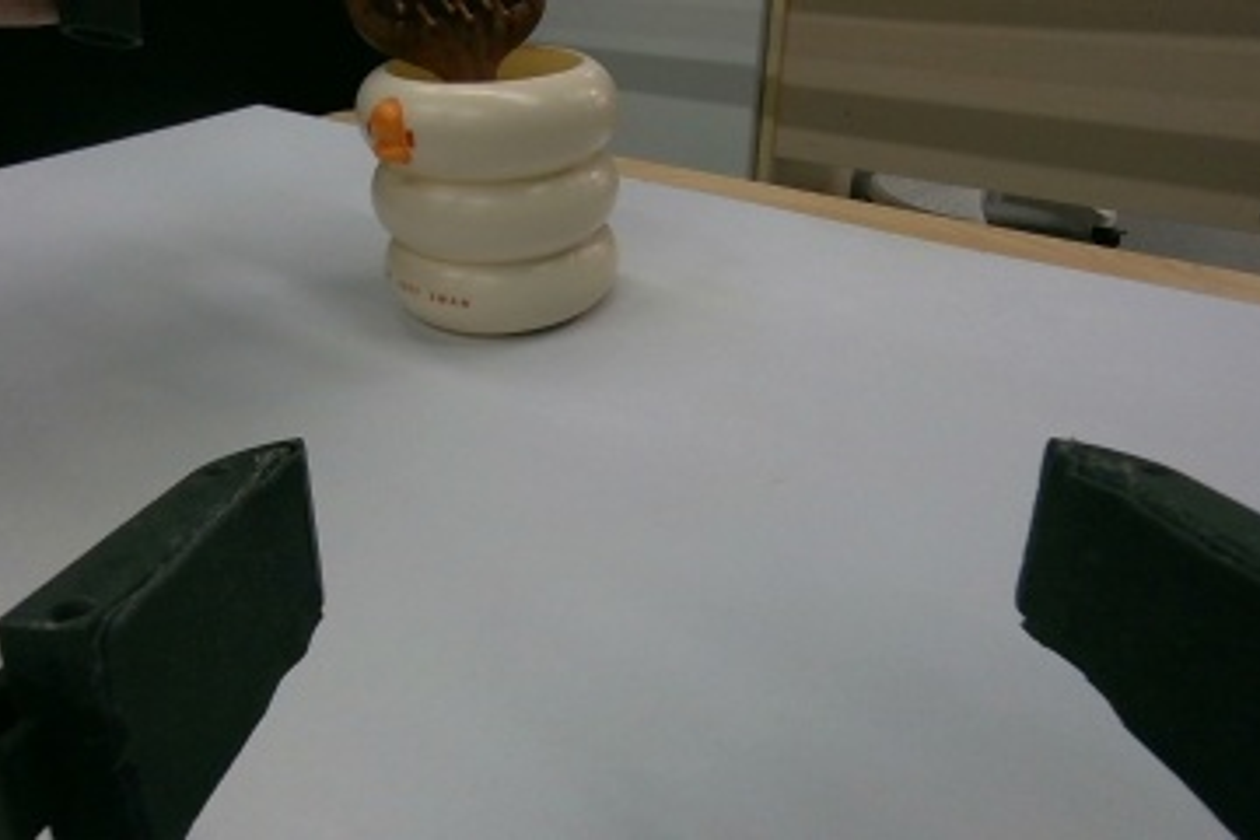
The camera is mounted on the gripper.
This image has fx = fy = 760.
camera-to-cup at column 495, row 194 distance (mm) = 282
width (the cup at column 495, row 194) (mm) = 97
